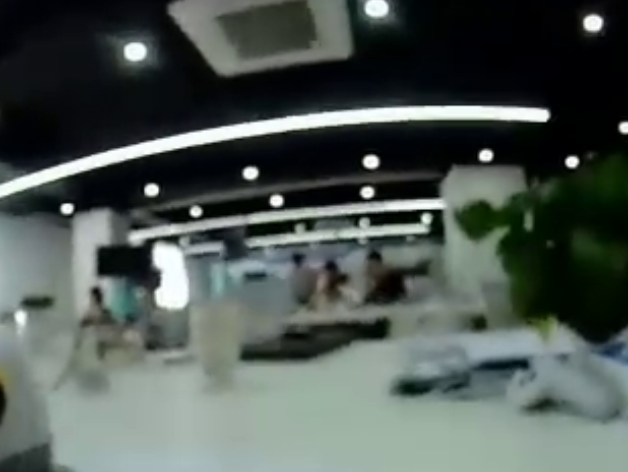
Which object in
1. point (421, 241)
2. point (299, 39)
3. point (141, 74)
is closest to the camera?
point (299, 39)

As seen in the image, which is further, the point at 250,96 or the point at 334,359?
the point at 250,96

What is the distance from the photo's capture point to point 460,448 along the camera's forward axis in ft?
1.023

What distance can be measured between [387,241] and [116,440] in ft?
17.884

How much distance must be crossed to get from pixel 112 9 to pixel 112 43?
0.426 meters

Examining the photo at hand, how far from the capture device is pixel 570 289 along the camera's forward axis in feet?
1.271

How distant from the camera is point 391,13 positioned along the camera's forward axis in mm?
2918

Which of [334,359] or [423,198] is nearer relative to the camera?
[334,359]

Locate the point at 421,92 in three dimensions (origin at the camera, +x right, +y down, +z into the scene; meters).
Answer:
(1.091, -1.480, 4.149)

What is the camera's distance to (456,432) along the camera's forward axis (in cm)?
35.2

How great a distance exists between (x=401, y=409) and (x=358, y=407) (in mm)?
53

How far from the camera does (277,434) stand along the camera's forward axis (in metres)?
0.390

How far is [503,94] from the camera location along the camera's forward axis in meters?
4.069

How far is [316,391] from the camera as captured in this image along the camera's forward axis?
57.5cm

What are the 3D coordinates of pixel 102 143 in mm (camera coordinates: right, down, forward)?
(-2349, -1143, 4454)

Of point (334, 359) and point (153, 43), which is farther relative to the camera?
point (153, 43)

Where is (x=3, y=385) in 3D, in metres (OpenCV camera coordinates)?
(-0.101, 0.044, 0.107)

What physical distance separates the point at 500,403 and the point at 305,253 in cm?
529.0

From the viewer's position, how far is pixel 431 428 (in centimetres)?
37.4

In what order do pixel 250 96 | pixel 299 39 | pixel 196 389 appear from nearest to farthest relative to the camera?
pixel 196 389 < pixel 299 39 < pixel 250 96

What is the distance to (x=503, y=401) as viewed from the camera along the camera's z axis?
43.5 centimetres

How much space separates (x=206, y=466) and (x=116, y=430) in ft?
0.553

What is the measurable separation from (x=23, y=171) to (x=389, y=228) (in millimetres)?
4744
